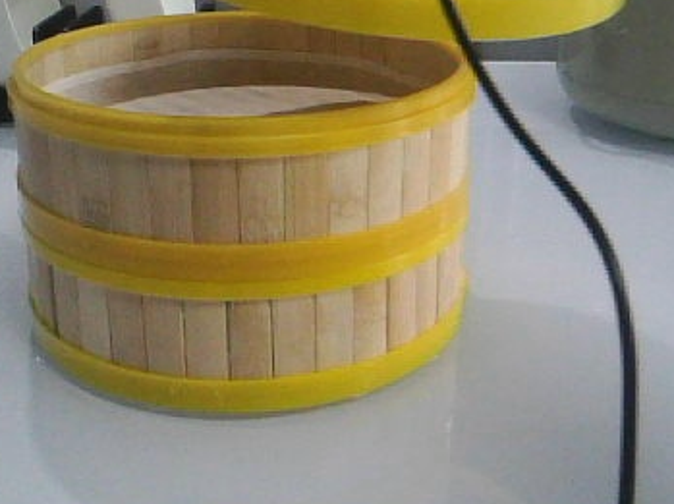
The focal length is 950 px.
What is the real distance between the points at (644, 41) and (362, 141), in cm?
38.6
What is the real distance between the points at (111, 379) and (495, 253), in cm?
24.6
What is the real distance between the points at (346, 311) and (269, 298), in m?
0.03
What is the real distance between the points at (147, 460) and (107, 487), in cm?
2.0
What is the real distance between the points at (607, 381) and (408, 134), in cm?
15.0
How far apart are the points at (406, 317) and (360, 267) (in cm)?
4.0
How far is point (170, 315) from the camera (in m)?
0.39
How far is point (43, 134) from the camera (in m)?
0.39
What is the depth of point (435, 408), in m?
0.41
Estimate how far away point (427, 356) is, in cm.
44.4
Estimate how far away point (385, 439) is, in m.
0.39
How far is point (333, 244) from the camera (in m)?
0.38
